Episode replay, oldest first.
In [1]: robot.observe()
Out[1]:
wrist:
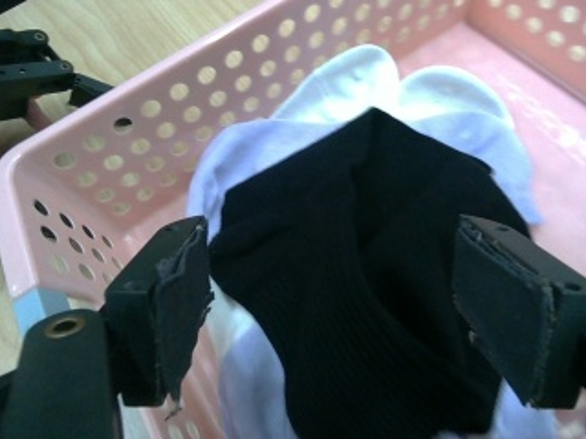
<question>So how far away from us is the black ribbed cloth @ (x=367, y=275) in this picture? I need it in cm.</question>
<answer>Depth: 14.2 centimetres.</answer>
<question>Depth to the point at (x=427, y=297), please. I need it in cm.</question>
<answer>Somewhere near 13.5 centimetres.</answer>
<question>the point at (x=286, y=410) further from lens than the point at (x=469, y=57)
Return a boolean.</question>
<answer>False</answer>
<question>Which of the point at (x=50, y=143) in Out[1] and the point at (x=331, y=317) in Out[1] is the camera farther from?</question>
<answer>The point at (x=50, y=143) in Out[1].</answer>
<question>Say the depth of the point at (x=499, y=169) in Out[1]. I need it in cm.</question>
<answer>Its depth is about 20.6 centimetres.</answer>
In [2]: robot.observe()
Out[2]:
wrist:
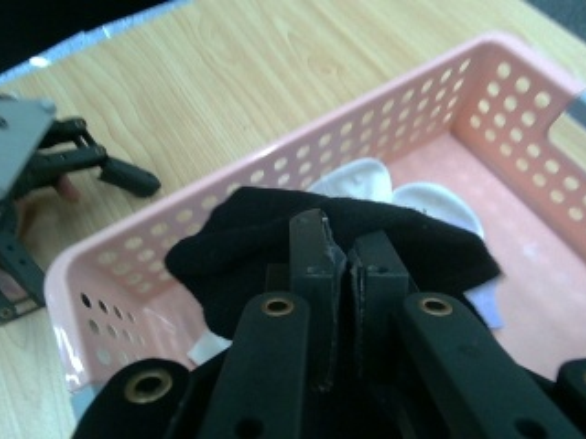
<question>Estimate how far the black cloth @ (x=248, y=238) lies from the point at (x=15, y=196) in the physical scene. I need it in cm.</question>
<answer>18.4 centimetres or so.</answer>
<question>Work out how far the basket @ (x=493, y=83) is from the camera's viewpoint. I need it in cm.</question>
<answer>Somewhere near 25.5 centimetres.</answer>
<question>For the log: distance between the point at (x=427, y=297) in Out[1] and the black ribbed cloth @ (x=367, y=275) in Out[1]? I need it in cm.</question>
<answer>I get 2.2 centimetres.</answer>
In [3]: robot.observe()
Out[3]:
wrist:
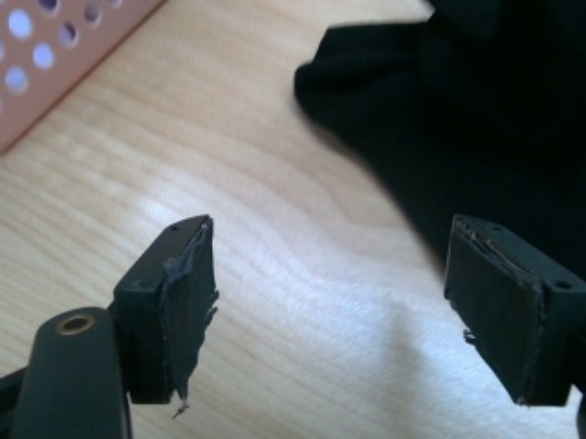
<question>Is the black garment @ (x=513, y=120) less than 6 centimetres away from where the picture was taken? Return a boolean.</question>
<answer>False</answer>
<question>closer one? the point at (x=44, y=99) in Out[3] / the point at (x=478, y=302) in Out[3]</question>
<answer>The point at (x=478, y=302) in Out[3] is nearer the lens.</answer>
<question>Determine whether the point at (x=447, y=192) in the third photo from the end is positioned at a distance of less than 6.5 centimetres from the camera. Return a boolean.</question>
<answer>False</answer>
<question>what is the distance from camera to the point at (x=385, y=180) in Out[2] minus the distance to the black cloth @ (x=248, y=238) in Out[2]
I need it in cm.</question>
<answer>13.6 centimetres, approximately.</answer>
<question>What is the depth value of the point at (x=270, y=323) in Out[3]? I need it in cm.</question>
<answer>Estimated at 13.8 centimetres.</answer>
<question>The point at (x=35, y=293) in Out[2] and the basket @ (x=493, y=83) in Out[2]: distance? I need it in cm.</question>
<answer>Best guess: 30.4 centimetres.</answer>
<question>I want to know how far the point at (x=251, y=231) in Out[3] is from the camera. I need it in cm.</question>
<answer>Roughly 15.3 centimetres from the viewpoint.</answer>
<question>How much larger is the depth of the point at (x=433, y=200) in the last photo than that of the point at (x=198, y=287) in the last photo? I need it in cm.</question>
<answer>6.4 centimetres.</answer>
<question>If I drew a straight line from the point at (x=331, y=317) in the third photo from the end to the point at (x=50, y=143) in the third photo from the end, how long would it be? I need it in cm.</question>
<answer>It's about 13.8 centimetres.</answer>
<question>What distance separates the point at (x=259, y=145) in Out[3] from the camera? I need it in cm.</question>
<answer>Roughly 17.0 centimetres.</answer>
